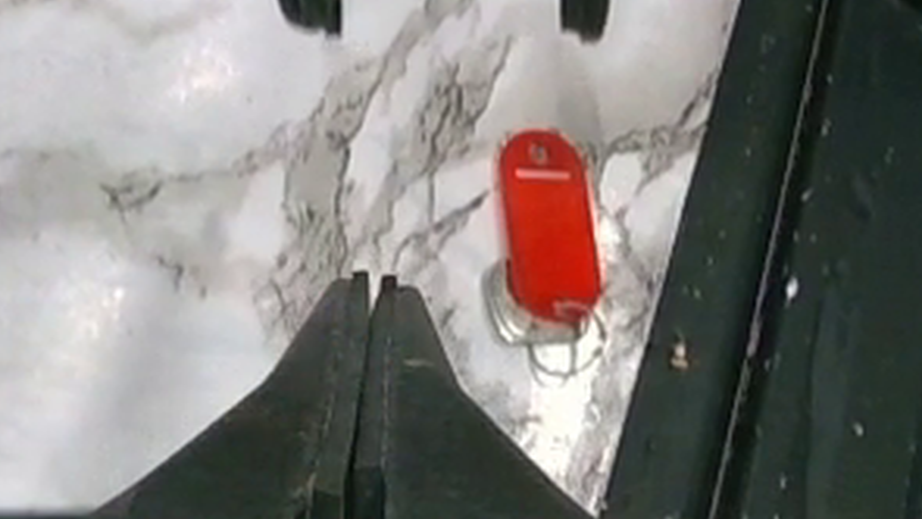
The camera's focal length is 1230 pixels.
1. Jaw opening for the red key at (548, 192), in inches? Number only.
0.8
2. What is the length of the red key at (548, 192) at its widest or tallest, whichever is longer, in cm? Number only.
4.9
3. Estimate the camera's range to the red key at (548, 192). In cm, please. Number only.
29.4
